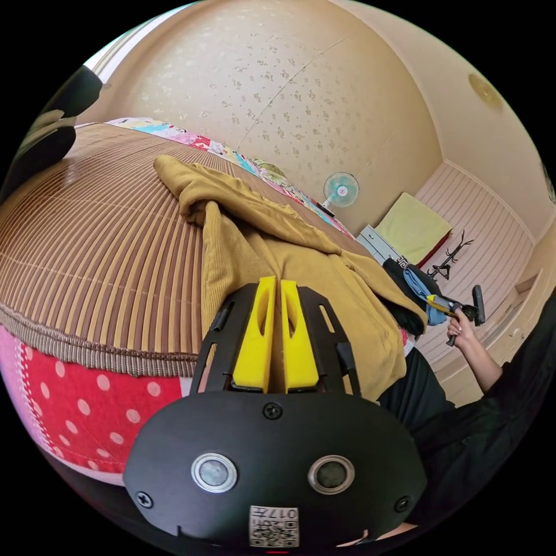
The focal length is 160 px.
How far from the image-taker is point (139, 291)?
0.097 m

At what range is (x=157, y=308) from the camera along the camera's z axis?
0.100 meters

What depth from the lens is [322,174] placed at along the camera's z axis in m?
1.774

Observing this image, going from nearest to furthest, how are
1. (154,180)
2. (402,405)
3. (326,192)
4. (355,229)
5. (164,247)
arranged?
(164,247)
(154,180)
(402,405)
(326,192)
(355,229)

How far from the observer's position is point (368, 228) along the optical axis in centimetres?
260.9

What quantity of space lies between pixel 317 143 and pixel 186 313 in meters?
2.178

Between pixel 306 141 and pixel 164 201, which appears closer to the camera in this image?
pixel 164 201

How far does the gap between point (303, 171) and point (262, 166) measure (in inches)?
25.54

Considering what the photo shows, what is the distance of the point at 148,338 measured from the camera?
82 mm

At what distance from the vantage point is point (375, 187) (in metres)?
2.076

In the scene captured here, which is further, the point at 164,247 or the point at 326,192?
the point at 326,192

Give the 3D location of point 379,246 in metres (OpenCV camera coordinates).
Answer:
(1.664, -0.644, 2.433)

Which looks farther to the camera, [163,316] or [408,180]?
[408,180]

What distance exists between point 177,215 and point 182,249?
0.243ft

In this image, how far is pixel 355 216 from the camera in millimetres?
2453

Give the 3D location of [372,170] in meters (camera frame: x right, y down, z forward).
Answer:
(1.345, -1.679, 1.833)

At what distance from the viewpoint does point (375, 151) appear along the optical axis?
1.588m

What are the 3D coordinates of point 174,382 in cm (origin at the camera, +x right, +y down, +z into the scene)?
(-6.7, 6.2, 7.9)

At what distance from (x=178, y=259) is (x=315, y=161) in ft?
7.011

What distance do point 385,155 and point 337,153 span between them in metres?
0.879

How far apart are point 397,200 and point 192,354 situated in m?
3.511

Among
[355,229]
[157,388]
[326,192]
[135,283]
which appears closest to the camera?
[157,388]

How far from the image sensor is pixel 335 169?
1746 mm
